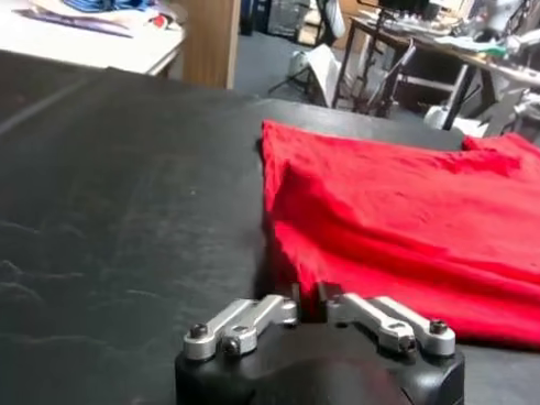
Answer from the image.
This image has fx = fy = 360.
Between pixel (x=19, y=124) and the bunched hem begins near (x=306, y=271), the more distant from the lens is pixel (x=19, y=124).
The scene depth at pixel (x=330, y=135) is 477 mm.
In this image, pixel (x=252, y=139) is behind pixel (x=10, y=328) by roughly 238 mm.
Checking pixel (x=56, y=341) against pixel (x=103, y=284), the one with less depth is pixel (x=56, y=341).
The z-distance from the camera to pixel (x=36, y=307) is 197 mm.
The 3D distance between pixel (x=56, y=341) and the bunched hem begins near (x=306, y=271) comes to 149 mm.
